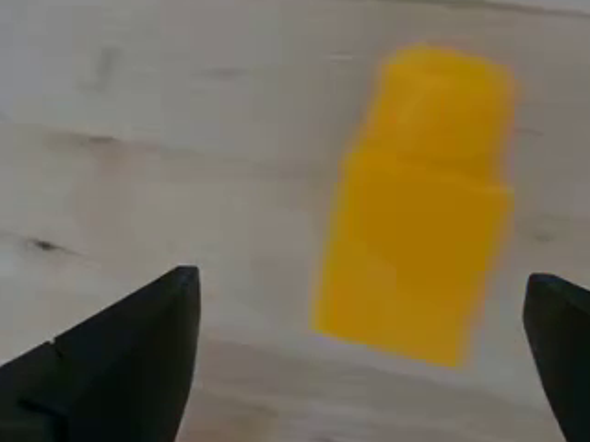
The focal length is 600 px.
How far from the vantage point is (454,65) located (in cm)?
11.4

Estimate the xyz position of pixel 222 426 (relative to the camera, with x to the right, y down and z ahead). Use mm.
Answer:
(-21, 59, 176)

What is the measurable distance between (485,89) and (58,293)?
0.127 meters

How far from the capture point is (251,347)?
16.4 centimetres

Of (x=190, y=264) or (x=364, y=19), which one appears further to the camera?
(x=190, y=264)

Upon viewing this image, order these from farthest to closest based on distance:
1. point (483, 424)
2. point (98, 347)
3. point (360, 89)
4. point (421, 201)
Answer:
point (483, 424)
point (360, 89)
point (421, 201)
point (98, 347)

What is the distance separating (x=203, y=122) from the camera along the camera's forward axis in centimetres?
14.4

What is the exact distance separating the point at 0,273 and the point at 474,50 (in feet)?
0.460

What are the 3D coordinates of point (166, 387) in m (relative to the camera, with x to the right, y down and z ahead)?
(-0.019, 0.024, 0.090)

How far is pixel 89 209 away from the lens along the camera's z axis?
159 mm

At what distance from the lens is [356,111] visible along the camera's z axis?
135 millimetres

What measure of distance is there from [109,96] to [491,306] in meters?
0.106

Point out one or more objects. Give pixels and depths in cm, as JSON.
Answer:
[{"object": "yellow brick", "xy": [419, 205], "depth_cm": 10.9}]

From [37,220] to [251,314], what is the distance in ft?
0.207

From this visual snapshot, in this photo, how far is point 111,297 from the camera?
0.168 meters

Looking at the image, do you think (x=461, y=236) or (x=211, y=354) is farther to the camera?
(x=211, y=354)

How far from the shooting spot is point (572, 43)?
0.121 meters

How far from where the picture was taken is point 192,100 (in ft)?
0.467
